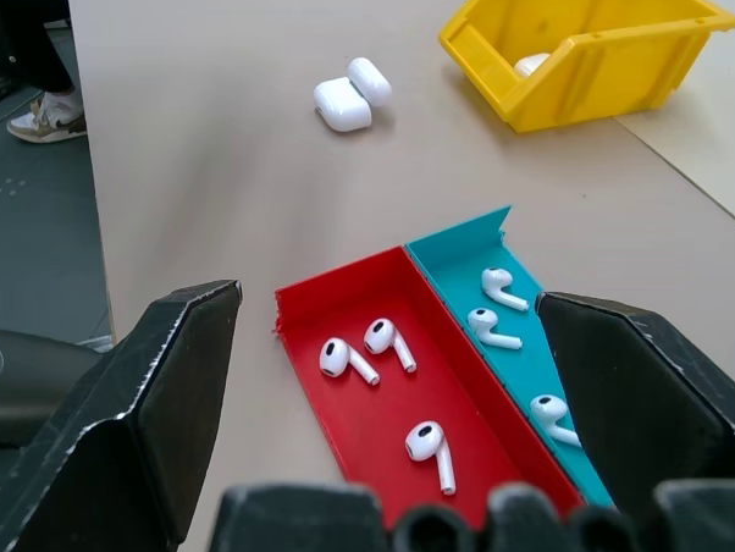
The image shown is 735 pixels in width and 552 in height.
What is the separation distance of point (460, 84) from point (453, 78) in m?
0.010

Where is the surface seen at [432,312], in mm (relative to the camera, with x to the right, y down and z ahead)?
(33, 18, 249)

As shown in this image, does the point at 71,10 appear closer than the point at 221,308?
No

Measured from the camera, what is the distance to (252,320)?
25.8cm

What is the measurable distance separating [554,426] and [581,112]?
260 millimetres

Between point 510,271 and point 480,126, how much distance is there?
14.3 centimetres

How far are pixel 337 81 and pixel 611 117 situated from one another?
223 millimetres

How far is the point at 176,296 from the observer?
0.081 metres

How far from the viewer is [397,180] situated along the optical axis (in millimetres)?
334

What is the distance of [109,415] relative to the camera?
5.5 centimetres

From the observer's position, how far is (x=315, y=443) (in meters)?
0.219

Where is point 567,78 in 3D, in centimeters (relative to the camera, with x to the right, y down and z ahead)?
(14.1, -14.0, 34.1)

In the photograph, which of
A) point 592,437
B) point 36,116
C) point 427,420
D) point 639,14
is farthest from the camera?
point 36,116

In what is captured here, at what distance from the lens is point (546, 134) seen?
1.218ft

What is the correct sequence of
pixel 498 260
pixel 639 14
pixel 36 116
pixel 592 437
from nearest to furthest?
pixel 592 437
pixel 498 260
pixel 639 14
pixel 36 116

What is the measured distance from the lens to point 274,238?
29.4cm

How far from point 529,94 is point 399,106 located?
0.330 feet

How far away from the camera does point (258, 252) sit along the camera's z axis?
11.31 inches

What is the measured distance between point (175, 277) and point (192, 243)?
0.089 ft

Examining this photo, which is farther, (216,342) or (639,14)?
(639,14)

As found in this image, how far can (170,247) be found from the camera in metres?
0.287

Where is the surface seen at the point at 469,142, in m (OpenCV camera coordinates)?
(0.076, -0.101, 0.362)

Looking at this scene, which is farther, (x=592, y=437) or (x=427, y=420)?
(x=427, y=420)
